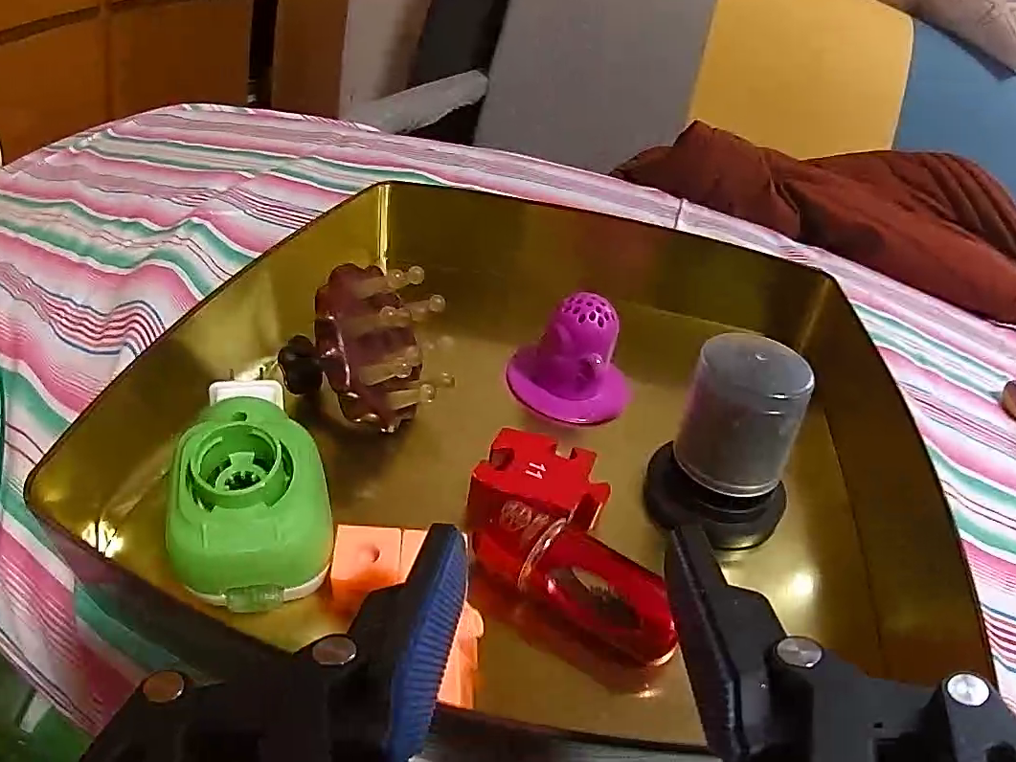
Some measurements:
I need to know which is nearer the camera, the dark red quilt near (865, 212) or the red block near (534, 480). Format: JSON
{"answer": "red block"}
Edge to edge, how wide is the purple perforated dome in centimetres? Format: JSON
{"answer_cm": 5.1}
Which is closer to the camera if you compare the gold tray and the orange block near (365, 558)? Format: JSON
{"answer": "orange block"}
